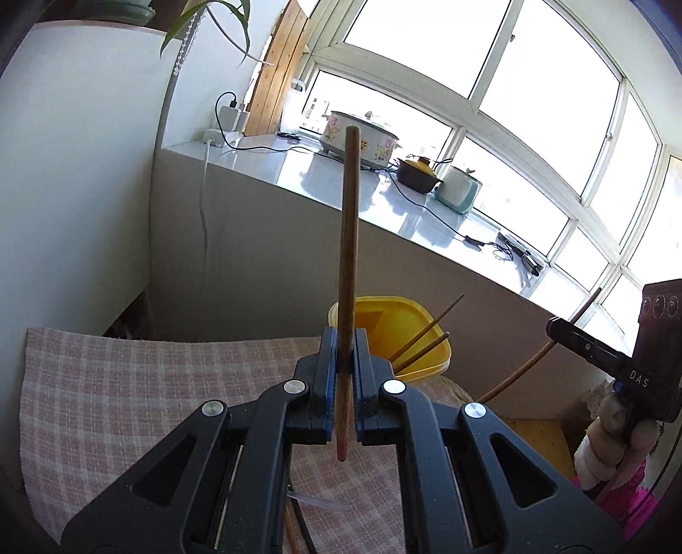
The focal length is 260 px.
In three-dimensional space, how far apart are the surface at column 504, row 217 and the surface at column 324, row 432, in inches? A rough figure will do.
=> 55 in
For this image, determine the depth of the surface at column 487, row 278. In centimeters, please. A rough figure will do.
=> 43 cm
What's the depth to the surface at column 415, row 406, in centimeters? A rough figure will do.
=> 7 cm
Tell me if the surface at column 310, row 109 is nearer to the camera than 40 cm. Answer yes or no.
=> no
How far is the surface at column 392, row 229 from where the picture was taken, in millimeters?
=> 415 mm
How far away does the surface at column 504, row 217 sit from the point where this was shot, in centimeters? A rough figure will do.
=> 113 cm
